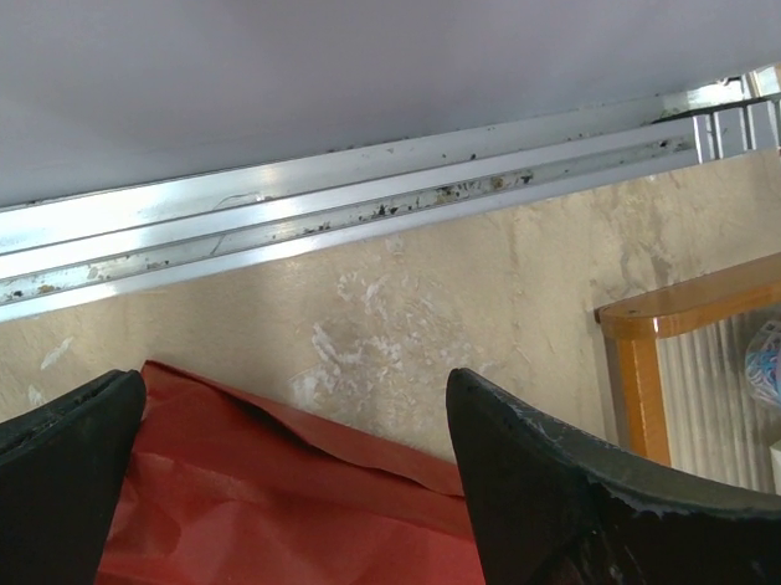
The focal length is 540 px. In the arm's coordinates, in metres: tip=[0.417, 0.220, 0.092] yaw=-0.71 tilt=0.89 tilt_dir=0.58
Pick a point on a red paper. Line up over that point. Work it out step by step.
Red paper: at (273, 498)
Going straight down, the gripper lands at: (239, 349)
Offset right in the image ~ 0.004 m
Offset up in the image ~ -0.048 m
Image right, in the arm's axes = (cos(yaw), sin(yaw)) = (cos(-0.71), sin(-0.71)) = (0.758, -0.652)
Image up, in the arm's axes = (-sin(yaw), cos(yaw)) = (0.652, 0.758)
Move = offset right * image right + offset up * image up = 0.004 * (0.758, -0.652) + (-0.048) * (0.652, 0.758) = (-0.028, -0.039) m
New position = tip + move = (0.417, 0.220) + (-0.028, -0.039) = (0.389, 0.181) m
Distance to move = sqrt((-0.028)**2 + (-0.039)**2) = 0.048 m
Lined up to begin with (within 0.02 m)? 0.048 >= 0.02, so no
